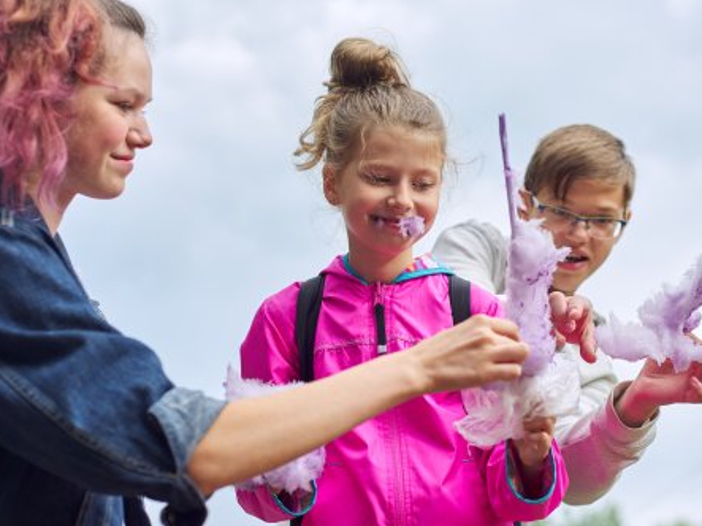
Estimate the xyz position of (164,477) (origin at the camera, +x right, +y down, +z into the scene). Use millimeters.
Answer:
(-347, 398, 2352)

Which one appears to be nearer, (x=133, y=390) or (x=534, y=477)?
(x=133, y=390)

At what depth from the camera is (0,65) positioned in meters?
2.61

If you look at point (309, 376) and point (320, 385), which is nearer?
point (320, 385)

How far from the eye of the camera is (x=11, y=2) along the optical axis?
104 inches

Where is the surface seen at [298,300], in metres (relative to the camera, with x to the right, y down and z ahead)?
(-0.15, 0.11, 3.70)

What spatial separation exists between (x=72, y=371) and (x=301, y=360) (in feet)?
4.25

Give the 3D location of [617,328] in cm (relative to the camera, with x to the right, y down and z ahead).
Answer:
(72, 18, 342)

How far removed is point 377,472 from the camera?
11.0 ft

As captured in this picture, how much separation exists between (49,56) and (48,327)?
0.59 metres

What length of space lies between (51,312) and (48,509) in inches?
15.7

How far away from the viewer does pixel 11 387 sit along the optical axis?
237 cm

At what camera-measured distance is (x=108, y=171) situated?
9.20 feet

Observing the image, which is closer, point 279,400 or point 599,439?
point 279,400

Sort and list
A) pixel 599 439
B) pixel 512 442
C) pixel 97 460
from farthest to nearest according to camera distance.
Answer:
1. pixel 599 439
2. pixel 512 442
3. pixel 97 460

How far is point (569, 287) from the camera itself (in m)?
4.66

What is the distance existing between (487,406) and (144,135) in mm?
1045

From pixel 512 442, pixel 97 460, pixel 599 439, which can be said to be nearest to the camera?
pixel 97 460

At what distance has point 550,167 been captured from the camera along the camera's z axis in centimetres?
471

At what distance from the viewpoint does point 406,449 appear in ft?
11.2

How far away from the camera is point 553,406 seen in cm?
302

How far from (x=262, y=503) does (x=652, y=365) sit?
3.84 feet

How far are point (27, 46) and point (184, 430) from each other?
882 mm
